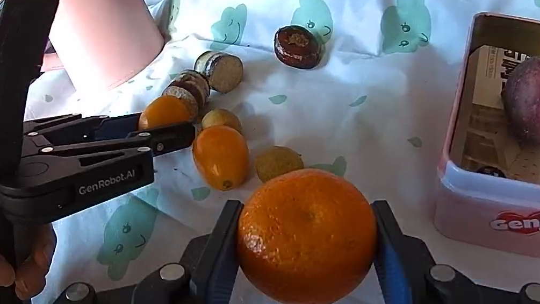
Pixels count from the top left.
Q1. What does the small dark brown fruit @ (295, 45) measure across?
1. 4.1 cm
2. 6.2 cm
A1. 1

